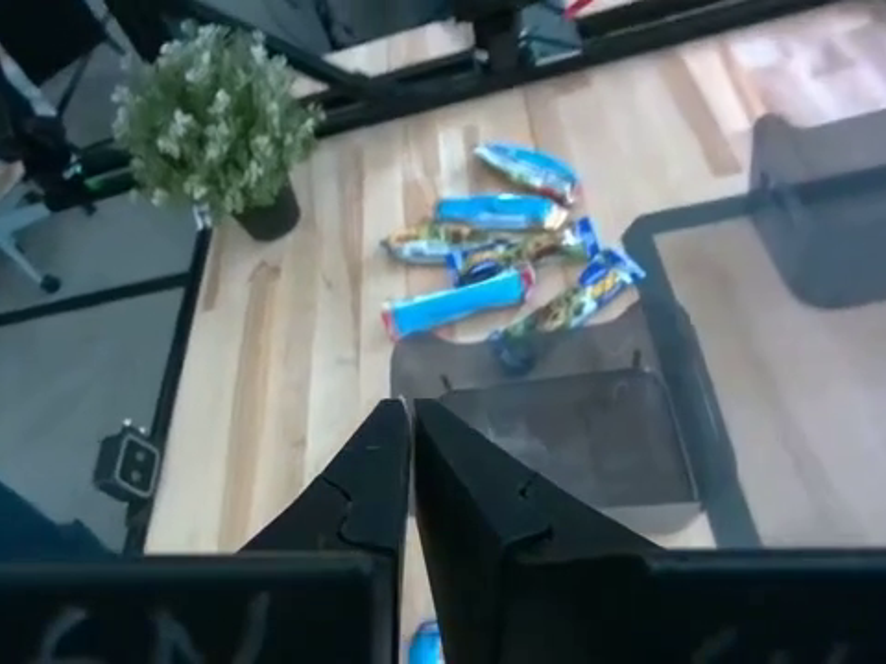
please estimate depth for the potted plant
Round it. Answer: 0.50 m
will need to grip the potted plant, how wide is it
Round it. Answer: 0.18 m
